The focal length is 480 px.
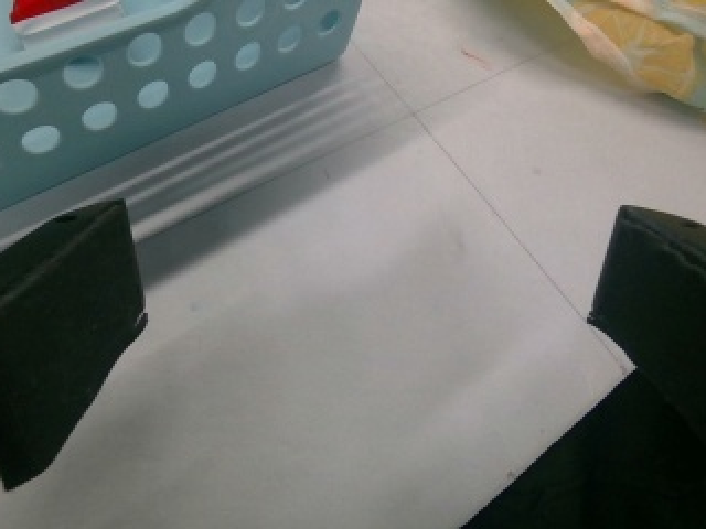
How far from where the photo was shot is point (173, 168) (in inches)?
5.66

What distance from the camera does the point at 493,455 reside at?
0.128 metres

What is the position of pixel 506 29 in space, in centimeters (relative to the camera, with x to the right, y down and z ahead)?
(6.4, -9.8, 20.1)

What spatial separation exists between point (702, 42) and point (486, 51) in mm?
81

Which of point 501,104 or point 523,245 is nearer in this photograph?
point 523,245

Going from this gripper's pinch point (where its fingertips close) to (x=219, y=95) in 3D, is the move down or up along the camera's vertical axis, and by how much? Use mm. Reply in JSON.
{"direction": "up", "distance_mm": 47}

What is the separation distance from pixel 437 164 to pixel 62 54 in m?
0.113

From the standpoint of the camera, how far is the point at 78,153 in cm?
12.7

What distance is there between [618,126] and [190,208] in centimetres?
16.4

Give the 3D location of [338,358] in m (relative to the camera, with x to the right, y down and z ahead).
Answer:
(-0.004, 0.026, 0.131)

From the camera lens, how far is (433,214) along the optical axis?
15.6 centimetres

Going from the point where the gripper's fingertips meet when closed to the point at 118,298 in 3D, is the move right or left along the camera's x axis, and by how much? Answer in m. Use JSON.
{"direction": "left", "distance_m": 0.040}

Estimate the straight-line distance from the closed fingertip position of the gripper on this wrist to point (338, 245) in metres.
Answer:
0.037

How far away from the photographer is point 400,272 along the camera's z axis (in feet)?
0.477

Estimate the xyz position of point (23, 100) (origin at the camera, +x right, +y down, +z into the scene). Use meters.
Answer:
(-0.072, -0.036, 0.101)

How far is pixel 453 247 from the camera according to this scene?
15.2 cm

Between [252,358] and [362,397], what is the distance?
0.031 metres

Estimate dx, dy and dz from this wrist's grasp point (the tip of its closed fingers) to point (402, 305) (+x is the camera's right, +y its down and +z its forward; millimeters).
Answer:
(14, 17, 33)

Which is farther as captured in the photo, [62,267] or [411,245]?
[411,245]

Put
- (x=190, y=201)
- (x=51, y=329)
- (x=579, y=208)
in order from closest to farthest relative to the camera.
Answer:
(x=51, y=329), (x=190, y=201), (x=579, y=208)

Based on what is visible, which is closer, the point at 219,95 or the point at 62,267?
the point at 62,267

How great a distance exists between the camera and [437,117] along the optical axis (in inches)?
6.81

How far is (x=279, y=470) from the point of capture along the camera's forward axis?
0.116 m

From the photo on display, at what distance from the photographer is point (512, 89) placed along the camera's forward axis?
187 mm

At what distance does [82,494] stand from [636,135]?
21.7 centimetres

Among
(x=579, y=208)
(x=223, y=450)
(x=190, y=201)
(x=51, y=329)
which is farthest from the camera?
(x=579, y=208)

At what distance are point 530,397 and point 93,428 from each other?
11.5 centimetres
